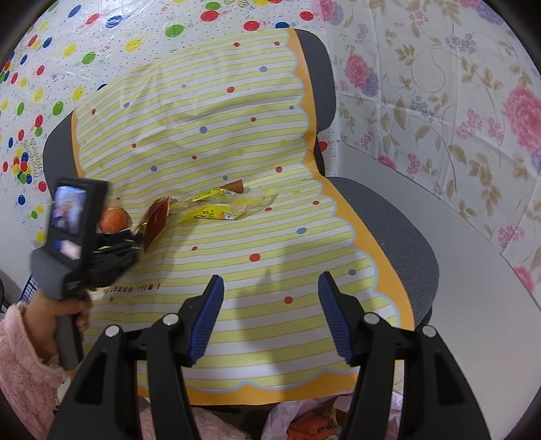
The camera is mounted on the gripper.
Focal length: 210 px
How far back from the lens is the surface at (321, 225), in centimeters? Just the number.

29.9

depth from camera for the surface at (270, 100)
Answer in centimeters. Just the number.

35.1

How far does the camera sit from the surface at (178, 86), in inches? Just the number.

12.4

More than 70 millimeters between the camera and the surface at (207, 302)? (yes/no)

Yes

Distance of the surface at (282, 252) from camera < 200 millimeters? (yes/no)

No

